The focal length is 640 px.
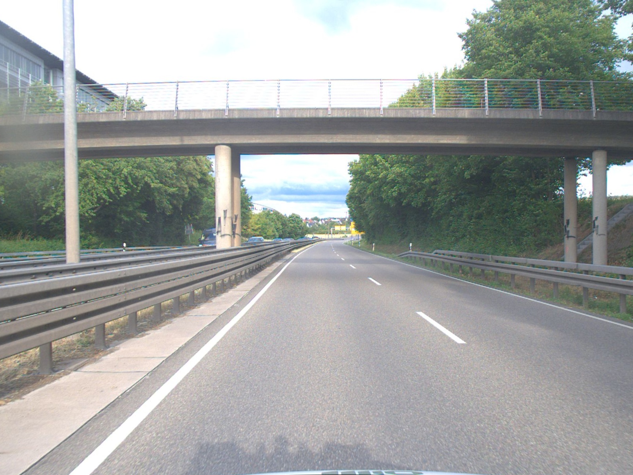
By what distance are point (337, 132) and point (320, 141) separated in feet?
2.37

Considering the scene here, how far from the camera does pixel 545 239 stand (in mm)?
31780

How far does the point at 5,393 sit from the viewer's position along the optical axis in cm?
636

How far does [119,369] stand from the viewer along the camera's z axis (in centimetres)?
753

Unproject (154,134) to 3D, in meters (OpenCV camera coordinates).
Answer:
(-5.98, -3.60, 23.74)

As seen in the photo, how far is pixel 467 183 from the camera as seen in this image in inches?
1643

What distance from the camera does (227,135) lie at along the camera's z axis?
23.7 m

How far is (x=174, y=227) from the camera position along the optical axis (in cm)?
7015

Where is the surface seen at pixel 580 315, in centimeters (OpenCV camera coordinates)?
(531, 150, 1270)

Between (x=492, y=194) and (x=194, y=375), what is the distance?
3708cm

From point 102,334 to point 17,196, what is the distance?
48700 millimetres

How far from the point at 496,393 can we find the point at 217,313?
301 inches

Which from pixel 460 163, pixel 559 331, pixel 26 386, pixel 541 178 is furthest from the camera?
pixel 460 163

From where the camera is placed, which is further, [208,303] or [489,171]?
[489,171]

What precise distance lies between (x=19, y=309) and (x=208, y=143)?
59.9 ft

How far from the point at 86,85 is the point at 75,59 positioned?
571 inches

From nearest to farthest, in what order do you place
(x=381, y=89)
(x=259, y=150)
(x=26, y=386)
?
(x=26, y=386) → (x=381, y=89) → (x=259, y=150)

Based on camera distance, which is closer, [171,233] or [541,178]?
[541,178]

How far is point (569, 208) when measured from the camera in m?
30.7

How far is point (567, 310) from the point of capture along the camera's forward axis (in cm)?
1365

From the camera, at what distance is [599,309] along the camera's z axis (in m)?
15.2

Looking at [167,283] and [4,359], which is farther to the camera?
[167,283]

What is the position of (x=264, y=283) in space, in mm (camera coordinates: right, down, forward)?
(-1716, 1435, 21033)
